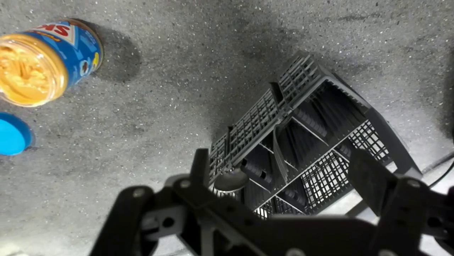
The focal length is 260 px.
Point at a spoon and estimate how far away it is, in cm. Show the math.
Pixel: (231, 181)
Opposite edges: (213, 187), (247, 176)
Size in the image = sqrt((247 - 213)^2 + (187 - 176)^2) = 36 px
True size ≈ 4.2 cm
Distance from the camera = focal length * true size / size in the image = 260 * 4.2 / 36 = 30.3 cm
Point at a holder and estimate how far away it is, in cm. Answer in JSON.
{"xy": [255, 121], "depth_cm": 34.4}
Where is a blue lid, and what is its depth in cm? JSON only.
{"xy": [12, 135], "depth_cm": 41.5}
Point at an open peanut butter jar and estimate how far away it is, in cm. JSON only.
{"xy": [28, 71], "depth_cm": 26.3}
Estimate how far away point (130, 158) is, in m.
0.463
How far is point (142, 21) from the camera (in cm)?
35.0
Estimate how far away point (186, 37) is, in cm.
36.1
